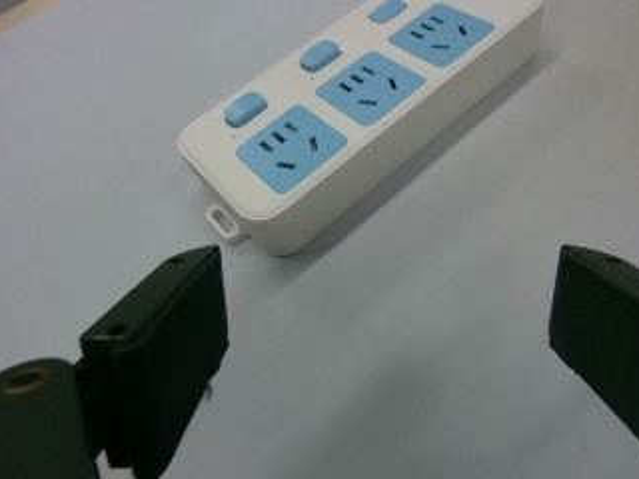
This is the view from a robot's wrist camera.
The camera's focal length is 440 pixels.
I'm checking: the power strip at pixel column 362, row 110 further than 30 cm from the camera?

no

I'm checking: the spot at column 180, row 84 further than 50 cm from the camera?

no

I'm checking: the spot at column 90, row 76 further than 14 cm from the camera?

yes

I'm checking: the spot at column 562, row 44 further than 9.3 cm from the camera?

yes

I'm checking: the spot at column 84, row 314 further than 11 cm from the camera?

yes

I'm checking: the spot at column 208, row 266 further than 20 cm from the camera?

no

